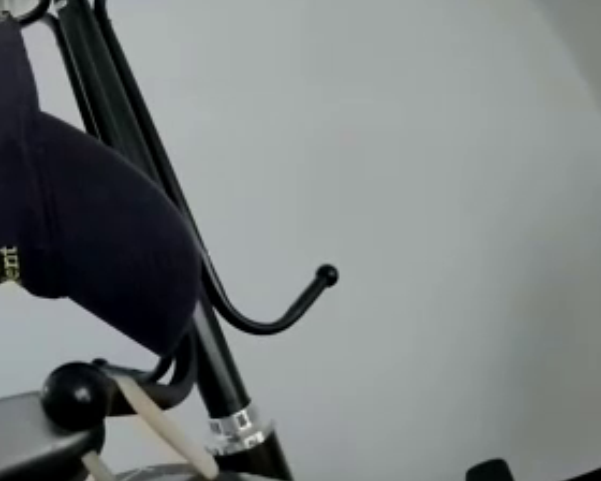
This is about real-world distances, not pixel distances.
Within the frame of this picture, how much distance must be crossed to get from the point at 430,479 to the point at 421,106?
0.981 metres

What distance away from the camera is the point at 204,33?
80.5cm

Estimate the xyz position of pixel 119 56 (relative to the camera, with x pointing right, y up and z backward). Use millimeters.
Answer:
(-135, 156, -227)

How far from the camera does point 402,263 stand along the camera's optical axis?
791 millimetres

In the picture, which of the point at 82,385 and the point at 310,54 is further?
the point at 310,54

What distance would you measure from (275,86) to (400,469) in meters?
1.028

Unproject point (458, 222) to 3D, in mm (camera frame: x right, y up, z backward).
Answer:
(394, 54, -828)

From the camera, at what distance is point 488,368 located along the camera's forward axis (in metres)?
0.803

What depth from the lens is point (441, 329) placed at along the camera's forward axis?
0.790 metres

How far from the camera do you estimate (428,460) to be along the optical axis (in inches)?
29.75

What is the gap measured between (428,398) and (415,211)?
458mm

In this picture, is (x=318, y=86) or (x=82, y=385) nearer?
(x=82, y=385)

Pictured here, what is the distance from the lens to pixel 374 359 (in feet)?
2.497

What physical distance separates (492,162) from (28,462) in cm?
103.8

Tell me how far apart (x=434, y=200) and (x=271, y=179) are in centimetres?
39.9

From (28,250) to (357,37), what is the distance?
3.161ft

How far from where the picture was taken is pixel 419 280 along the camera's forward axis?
0.794m

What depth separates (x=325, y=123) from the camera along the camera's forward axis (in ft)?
2.656

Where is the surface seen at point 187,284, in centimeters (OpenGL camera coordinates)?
(-5.4, -2.0, -15.0)

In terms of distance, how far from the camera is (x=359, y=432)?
0.737 m
